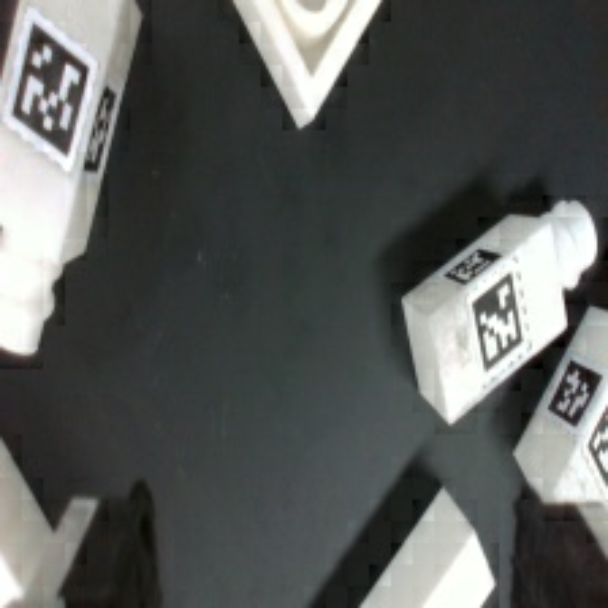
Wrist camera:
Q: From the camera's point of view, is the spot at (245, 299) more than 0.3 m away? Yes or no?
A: no
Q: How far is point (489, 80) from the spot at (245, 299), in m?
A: 0.135 m
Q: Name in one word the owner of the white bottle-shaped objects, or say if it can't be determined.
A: Unknown
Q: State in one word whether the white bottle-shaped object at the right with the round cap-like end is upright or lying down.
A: Lying
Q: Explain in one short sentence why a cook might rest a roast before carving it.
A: Resting lets the meat hold on to more of its juices when it is cut.
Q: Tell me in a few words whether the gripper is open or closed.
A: It looks open.
